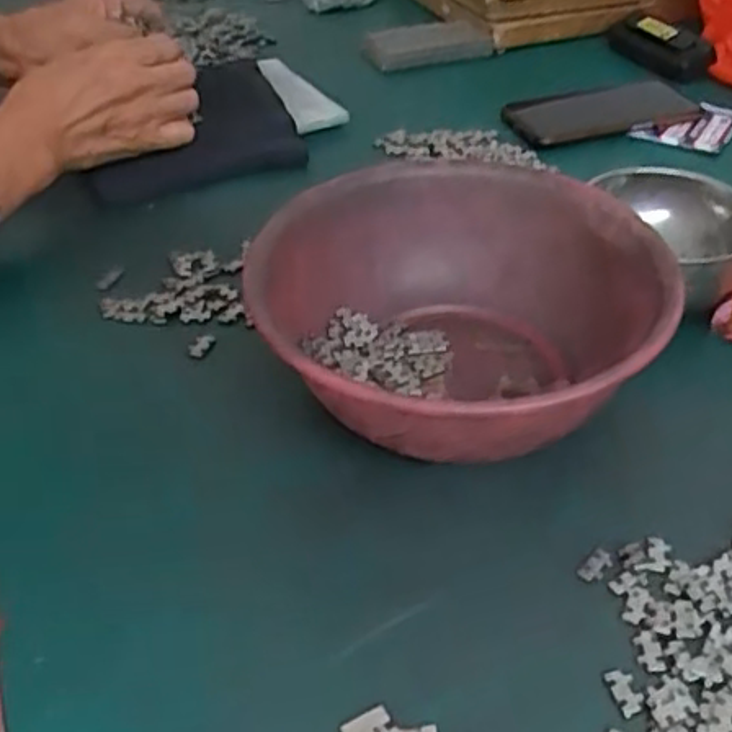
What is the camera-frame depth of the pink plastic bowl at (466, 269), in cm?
49.5
